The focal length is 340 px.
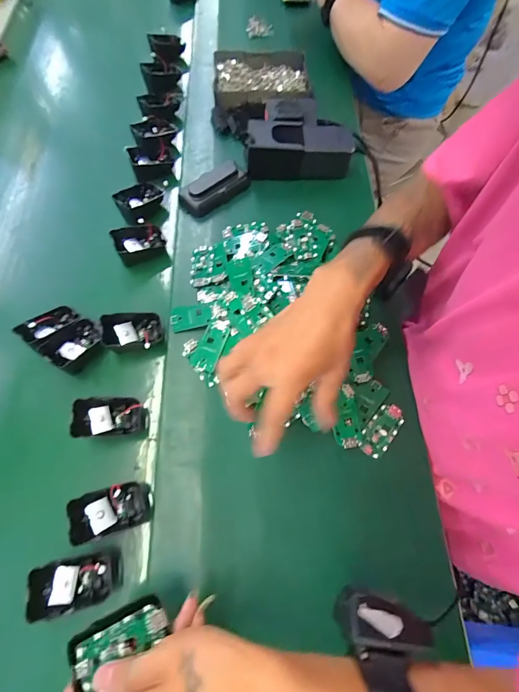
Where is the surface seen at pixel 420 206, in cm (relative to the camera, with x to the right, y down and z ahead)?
(15.8, -13.7, 33.8)

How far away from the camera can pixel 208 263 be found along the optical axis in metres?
0.46

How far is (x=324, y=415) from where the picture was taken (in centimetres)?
31.9

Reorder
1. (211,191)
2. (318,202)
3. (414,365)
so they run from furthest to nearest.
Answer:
(318,202), (211,191), (414,365)

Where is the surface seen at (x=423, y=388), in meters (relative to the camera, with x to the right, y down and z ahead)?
(0.178, 0.046, 0.374)

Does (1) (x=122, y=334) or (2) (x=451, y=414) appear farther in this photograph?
(1) (x=122, y=334)

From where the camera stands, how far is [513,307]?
0.778 feet

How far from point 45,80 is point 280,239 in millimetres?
1280

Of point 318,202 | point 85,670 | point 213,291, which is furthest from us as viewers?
point 318,202

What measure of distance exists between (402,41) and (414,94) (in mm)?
168

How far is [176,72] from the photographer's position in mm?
631

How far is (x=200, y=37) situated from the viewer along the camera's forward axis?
28.14 inches

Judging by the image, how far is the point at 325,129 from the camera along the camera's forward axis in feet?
1.74

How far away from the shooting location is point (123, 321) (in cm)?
42.2

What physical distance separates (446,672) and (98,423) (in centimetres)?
37.4

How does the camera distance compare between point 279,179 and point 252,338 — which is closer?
point 252,338

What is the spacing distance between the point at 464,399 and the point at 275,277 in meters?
0.25

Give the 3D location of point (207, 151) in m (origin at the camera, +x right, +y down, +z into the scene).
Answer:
(-0.085, -0.316, 0.559)

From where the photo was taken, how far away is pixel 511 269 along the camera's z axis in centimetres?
24.2

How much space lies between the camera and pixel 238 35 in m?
0.84

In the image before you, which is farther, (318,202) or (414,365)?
(318,202)

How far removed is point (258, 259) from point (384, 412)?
0.814 ft

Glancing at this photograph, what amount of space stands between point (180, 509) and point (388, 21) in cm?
76.6
